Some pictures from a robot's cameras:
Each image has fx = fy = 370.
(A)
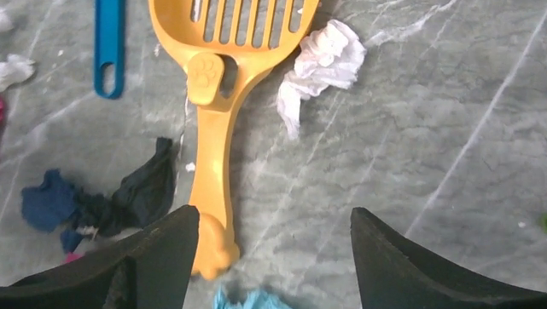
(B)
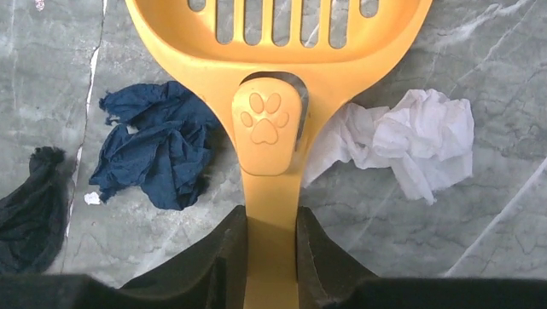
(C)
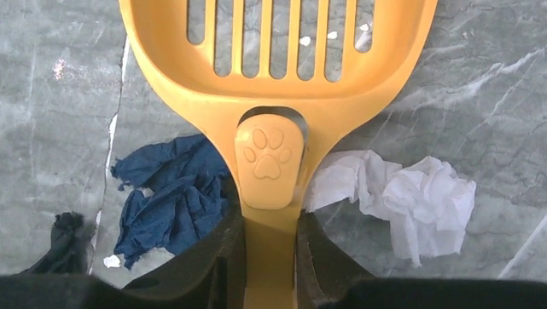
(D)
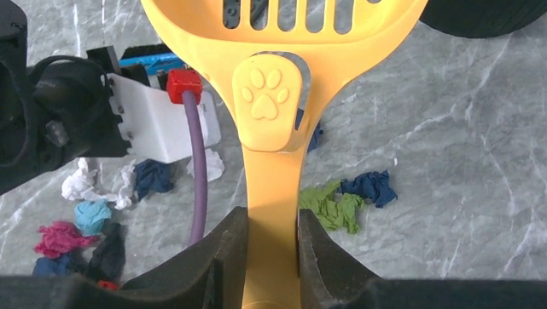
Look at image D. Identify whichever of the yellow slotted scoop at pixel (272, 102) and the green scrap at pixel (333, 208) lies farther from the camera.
the green scrap
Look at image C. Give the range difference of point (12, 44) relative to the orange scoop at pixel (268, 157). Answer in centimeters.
3.4 centimeters
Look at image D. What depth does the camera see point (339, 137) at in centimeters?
39.9 centimeters
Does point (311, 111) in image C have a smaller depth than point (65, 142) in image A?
yep
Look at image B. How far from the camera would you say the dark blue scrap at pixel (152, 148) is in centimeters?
13.6 centimeters
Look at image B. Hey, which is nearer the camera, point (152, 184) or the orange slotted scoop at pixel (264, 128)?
the orange slotted scoop at pixel (264, 128)
